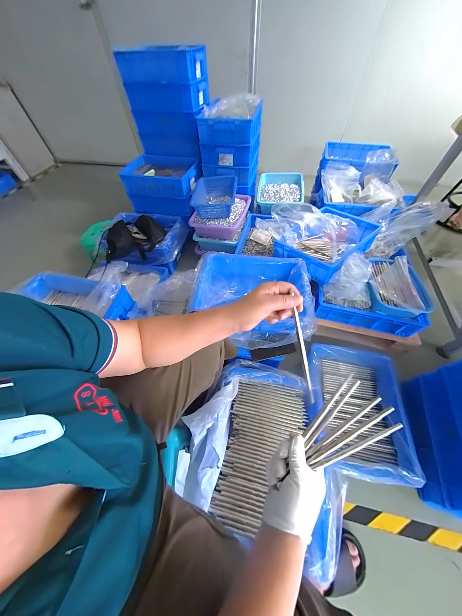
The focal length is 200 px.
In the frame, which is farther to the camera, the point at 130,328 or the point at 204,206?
the point at 204,206

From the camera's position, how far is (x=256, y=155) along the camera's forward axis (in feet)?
3.985

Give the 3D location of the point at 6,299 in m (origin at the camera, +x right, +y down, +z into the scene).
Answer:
(-0.222, -0.009, 0.194)

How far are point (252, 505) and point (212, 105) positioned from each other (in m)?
1.780

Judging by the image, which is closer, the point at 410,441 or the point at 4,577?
the point at 4,577

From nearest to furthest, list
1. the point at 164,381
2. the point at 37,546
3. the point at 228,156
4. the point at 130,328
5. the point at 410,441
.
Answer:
the point at 37,546, the point at 130,328, the point at 164,381, the point at 410,441, the point at 228,156

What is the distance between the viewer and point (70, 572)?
0.452 ft

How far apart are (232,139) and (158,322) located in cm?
112.6

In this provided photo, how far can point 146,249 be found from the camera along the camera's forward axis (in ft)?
3.586

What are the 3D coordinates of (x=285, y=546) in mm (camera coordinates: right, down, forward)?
(68, 294, 242)

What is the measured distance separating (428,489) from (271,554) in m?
0.759

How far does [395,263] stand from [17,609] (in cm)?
114.3

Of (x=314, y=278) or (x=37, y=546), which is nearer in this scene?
(x=37, y=546)

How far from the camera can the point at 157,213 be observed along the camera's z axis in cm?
129.0

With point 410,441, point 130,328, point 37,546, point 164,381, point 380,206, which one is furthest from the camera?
point 380,206

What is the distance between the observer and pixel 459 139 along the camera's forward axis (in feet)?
3.213

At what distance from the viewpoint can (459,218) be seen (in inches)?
47.00

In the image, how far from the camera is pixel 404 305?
743 mm

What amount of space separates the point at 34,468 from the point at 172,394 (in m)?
0.273

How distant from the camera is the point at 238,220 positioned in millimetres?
1085

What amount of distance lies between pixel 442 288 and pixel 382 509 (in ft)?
3.360

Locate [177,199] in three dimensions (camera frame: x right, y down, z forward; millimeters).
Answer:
(-328, -660, 1196)

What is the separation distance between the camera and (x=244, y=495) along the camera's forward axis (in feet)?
1.682
